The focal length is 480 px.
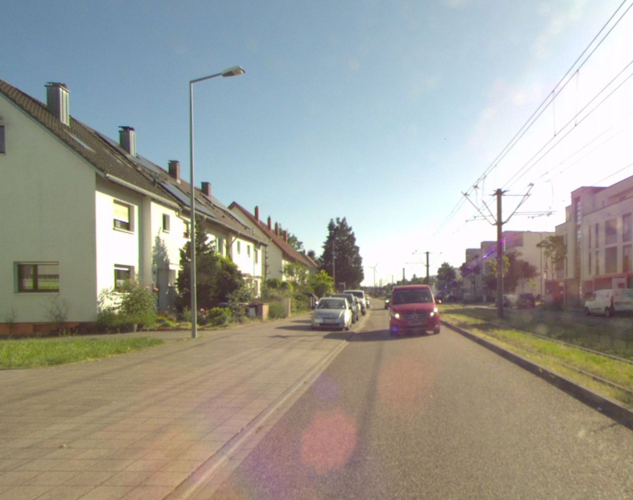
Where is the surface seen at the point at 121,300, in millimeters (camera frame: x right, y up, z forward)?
(-7935, -2364, 23153)

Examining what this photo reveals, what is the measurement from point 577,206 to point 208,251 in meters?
42.1

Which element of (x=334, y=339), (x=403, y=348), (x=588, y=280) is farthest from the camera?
(x=588, y=280)

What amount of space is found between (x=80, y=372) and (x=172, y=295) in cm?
1682

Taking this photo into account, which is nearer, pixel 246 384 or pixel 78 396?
pixel 78 396

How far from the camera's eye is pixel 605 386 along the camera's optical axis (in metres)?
6.68

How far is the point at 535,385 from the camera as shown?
7.09 meters

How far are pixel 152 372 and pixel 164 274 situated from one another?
54.5 ft

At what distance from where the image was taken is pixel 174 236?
2767 centimetres

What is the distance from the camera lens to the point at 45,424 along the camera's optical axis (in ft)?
22.1

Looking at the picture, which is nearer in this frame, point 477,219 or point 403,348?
point 403,348

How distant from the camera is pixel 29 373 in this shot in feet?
35.1

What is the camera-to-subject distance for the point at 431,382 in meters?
8.21

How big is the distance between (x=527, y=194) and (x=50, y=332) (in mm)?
22535

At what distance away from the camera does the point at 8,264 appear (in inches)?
871

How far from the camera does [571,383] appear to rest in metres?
6.97

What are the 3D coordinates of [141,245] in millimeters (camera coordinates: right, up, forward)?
(-7664, 59, 25199)

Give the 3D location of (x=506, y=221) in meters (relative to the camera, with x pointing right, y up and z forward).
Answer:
(10.83, 1.69, 25.36)

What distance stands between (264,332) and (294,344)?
4.19 m

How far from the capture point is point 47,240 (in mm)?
21954

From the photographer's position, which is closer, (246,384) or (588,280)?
(246,384)

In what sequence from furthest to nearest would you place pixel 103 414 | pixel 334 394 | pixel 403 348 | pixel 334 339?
pixel 334 339
pixel 403 348
pixel 334 394
pixel 103 414

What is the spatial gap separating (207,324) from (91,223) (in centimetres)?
588
